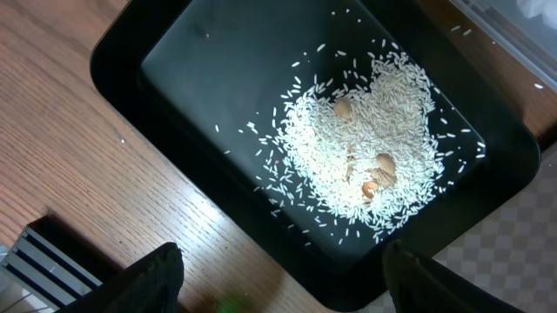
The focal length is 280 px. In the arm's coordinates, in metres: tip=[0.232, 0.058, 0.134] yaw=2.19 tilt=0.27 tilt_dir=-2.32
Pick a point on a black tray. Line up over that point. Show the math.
Black tray: pixel (192, 78)
Spot straight below the gripper: (289, 165)
Error right in the picture ≈ -0.078 m
Error up in the picture ≈ 0.069 m
Picture right, in the arm's axes = (cos(yaw), sin(yaw)) = (cos(2.19), sin(2.19)) = (-0.580, 0.814)
Picture up, in the arm's axes = (-sin(yaw), cos(yaw)) = (-0.814, -0.580)
Move = error right * picture right + error up * picture up = -0.078 * (-0.580, 0.814) + 0.069 * (-0.814, -0.580) = (-0.011, -0.104) m
New position = tip + move = (0.232, 0.058) + (-0.011, -0.104) = (0.221, -0.046) m
Length of the move = sqrt((-0.011)^2 + (-0.104)^2) = 0.105 m
Lined up before moving (within 0.02 m)? 0.105 >= 0.02, so no
